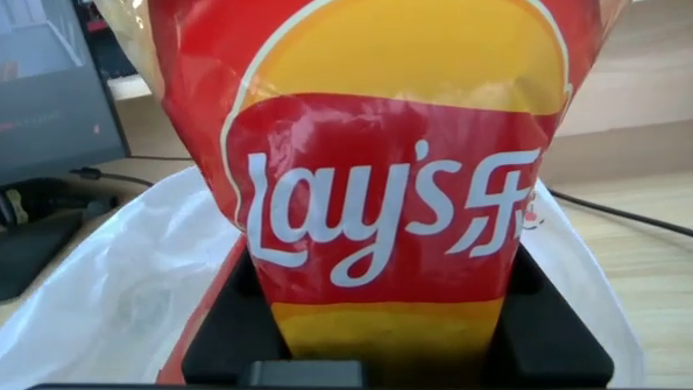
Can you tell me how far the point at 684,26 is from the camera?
17.44 inches

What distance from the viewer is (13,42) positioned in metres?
0.412

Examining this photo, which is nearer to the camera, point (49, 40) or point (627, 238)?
point (627, 238)

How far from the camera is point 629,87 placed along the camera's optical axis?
480 mm

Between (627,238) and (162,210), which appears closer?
(162,210)

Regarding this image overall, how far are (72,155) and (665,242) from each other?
590 mm

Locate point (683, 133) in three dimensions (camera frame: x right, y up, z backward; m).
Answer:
(0.420, 0.077, -0.474)

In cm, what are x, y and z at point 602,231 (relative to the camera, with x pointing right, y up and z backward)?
(22.3, -3.2, -33.1)

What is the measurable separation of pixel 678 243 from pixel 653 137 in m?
0.250

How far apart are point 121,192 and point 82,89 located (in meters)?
0.235

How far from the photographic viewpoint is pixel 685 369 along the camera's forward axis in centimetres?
20.6

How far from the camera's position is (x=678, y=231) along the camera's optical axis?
12.07 inches

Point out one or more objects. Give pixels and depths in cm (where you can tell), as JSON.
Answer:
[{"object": "white shopping bag", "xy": [80, 300], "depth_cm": 16.0}, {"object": "chip bag", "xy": [382, 185]}]

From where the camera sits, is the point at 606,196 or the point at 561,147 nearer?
the point at 606,196

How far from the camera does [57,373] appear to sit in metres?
0.147

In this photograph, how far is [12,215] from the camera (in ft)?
1.921

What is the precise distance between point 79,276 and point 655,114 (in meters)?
0.622

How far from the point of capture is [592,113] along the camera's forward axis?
1.636ft
